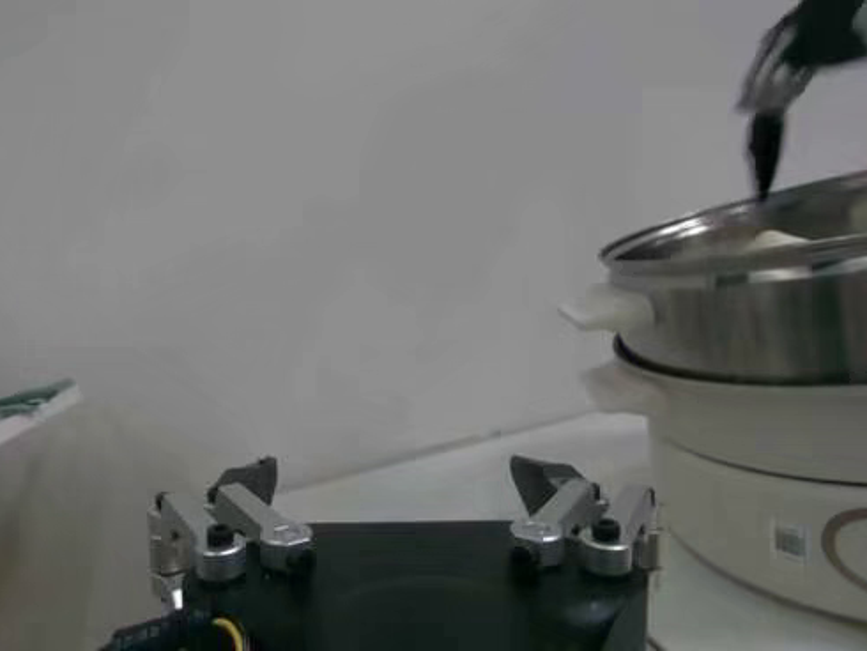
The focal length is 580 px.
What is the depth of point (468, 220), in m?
0.683
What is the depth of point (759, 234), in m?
0.492
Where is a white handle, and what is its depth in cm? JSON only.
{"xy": [613, 310], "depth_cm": 37.3}
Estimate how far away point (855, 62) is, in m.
0.340
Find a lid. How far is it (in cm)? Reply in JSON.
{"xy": [825, 220], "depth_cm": 47.6}
